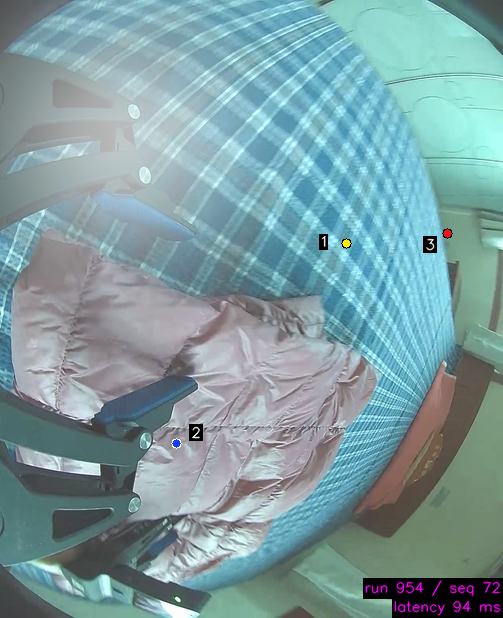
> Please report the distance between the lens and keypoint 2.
Depth: 0.137 meters.
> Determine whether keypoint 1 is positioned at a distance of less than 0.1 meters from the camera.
Nope
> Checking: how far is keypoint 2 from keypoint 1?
0.235 meters or so.
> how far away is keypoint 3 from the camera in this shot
I'd estimate 1.541 meters.
